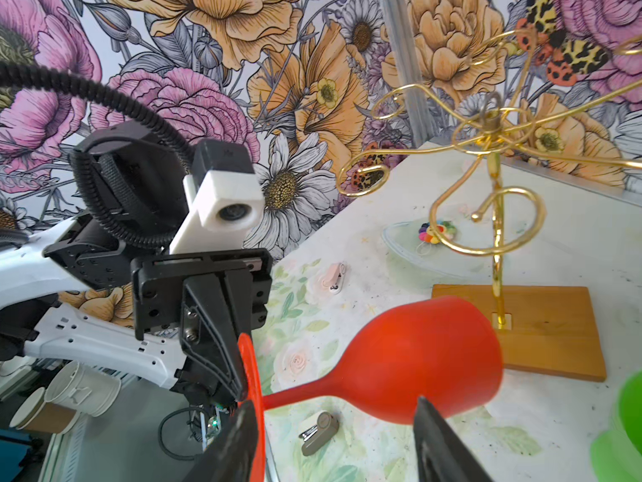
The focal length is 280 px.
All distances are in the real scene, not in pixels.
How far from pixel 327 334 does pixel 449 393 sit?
1.353ft

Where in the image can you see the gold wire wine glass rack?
(495, 128)

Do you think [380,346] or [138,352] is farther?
[138,352]

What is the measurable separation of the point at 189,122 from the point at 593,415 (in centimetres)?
79.8

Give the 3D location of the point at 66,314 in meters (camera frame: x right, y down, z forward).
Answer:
(-0.361, 0.098, 0.417)

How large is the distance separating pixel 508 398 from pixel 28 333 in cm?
63.7

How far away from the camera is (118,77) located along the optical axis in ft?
1.809

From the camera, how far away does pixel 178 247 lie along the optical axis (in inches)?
8.23

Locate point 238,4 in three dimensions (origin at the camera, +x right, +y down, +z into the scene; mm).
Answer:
(-157, -428, 575)

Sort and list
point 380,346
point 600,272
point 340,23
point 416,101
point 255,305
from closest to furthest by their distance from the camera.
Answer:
point 380,346 < point 255,305 < point 600,272 < point 340,23 < point 416,101

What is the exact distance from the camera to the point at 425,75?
0.744 metres

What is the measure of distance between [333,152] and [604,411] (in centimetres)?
69.7

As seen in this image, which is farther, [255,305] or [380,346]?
[255,305]

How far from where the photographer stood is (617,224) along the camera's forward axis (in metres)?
0.431

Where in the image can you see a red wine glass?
(419, 356)

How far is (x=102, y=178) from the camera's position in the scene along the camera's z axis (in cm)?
21.7

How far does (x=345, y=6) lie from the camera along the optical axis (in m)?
0.648

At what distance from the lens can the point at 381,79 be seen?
75.6 centimetres

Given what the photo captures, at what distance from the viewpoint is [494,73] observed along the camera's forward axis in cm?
57.5
